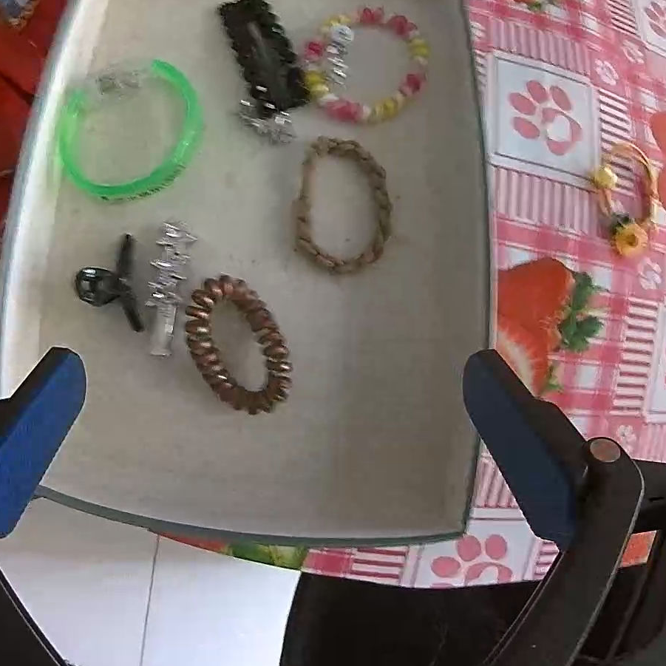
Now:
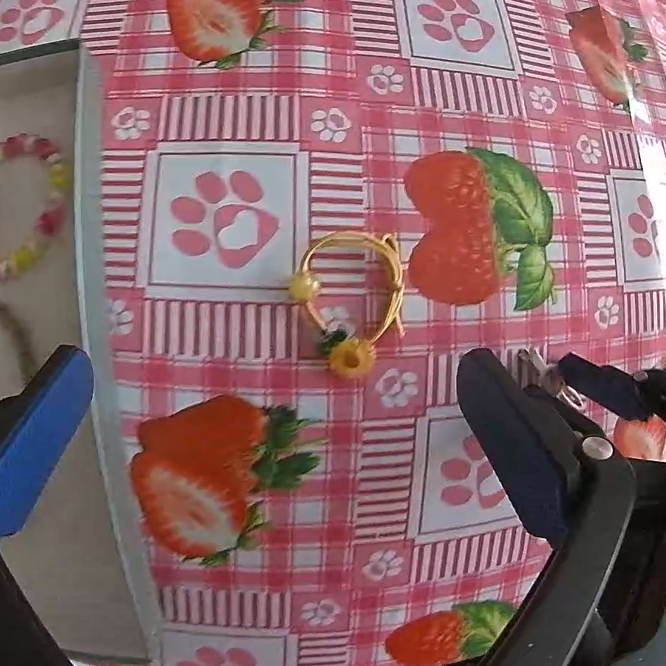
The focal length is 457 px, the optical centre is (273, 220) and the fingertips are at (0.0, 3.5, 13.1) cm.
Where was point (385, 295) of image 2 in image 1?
[644, 200]
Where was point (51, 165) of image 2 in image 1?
[411, 39]
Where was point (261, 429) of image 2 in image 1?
[569, 290]
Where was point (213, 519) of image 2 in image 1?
[522, 376]
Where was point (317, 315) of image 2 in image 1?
[610, 204]
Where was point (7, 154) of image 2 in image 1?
[362, 20]
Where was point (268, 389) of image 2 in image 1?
[576, 256]
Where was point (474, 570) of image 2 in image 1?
out of view
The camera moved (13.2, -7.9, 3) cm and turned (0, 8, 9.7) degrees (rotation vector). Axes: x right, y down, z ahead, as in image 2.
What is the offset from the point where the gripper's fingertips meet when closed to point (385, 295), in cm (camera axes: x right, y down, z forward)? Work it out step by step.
In image 1: (644, 200)
Lens distortion: too large to triangulate
Depth by eye ~ 20.0 cm
Right of the camera ~ 5.0 cm
Down from the camera ~ 3.4 cm
From the fingertips = (right, down, depth) - fingertips = (5.0, 3.4, 20.0) - (0.0, 3.5, 13.1) = (5.0, -0.1, 6.9) cm
Between the fingers? no
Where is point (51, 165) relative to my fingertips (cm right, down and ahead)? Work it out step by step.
In image 1: (411, 39)
Lens distortion: too large to triangulate
Depth by eye ~ 20.1 cm
Right of the camera ~ -10.7 cm
Down from the camera ~ -2.7 cm
From the fingertips = (right, down, depth) - fingertips = (-10.7, -2.7, 20.1) - (0.0, 3.5, 13.1) = (-10.7, -6.2, 7.0) cm
Between the fingers? no
